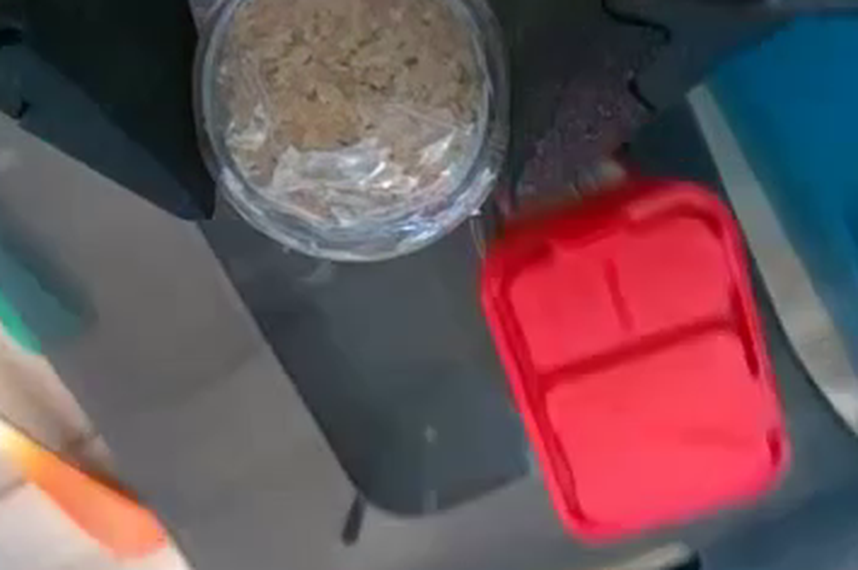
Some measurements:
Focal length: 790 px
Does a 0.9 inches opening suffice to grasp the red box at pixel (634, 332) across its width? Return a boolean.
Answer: False
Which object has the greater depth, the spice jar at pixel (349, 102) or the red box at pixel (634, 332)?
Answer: I think the red box.
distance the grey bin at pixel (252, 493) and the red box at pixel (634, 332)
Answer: About 6.2 inches apart.
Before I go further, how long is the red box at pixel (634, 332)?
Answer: Looks like 2.6 inches.
